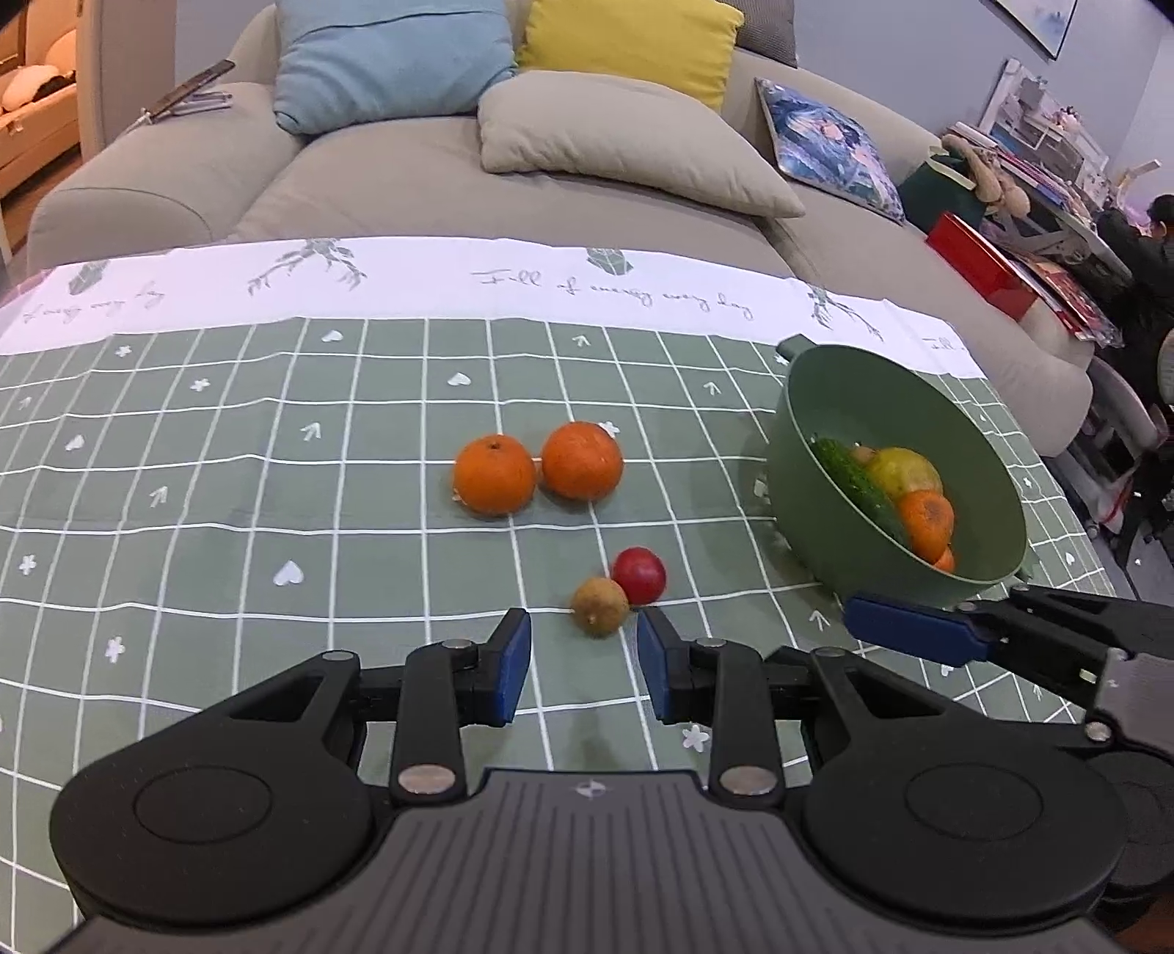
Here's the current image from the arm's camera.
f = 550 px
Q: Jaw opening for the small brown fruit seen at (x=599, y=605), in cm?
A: Somewhere near 2.7 centimetres.
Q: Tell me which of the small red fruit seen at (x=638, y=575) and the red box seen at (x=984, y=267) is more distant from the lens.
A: The red box is the farther one.
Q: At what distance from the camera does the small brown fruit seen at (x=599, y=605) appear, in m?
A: Depth: 0.248 metres.
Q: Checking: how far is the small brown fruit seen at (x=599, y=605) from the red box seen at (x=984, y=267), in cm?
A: Straight line: 110.6 centimetres.
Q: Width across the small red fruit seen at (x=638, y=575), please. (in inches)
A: Something like 1.0 inches.
